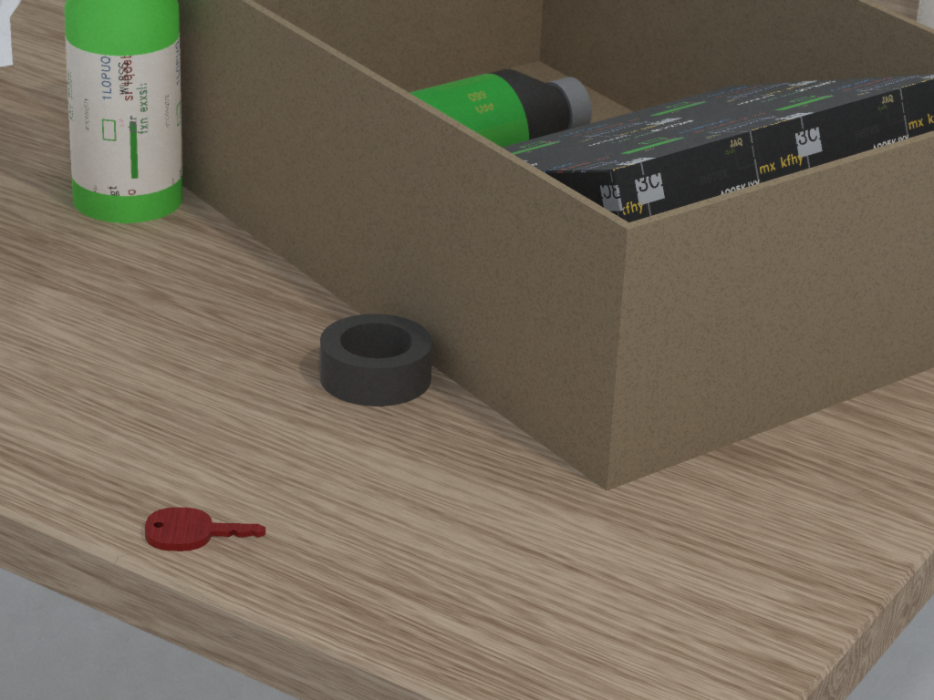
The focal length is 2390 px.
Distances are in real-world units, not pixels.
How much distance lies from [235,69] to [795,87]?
0.883 ft

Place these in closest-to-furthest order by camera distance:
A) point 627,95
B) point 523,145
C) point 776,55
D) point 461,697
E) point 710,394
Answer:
point 461,697
point 710,394
point 523,145
point 776,55
point 627,95

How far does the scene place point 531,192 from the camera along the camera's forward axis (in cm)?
97.1

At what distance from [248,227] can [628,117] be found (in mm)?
194

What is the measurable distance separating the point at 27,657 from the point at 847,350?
1017 millimetres

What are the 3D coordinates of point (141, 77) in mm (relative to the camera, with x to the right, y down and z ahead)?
(-156, -131, 1146)

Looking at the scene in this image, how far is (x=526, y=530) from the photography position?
3.133 ft

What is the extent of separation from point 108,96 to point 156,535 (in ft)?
0.96

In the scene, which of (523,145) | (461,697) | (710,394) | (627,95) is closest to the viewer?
(461,697)

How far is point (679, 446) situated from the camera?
999 millimetres

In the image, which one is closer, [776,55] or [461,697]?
[461,697]

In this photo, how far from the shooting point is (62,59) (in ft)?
4.46

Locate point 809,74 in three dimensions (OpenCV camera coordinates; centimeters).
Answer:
(17.1, -13.8, 119.6)

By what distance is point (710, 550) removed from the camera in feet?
3.11

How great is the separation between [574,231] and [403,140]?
119 mm

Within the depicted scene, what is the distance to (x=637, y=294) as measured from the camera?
0.94m

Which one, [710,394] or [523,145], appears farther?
[523,145]

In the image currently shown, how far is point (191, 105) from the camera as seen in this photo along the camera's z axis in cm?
118.9

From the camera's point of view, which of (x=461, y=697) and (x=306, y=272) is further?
(x=306, y=272)

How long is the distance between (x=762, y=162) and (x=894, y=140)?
0.255ft

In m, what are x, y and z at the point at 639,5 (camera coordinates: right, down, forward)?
(0.093, -0.186, 1.290)

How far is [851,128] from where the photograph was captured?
1050mm

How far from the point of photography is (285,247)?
1150 mm
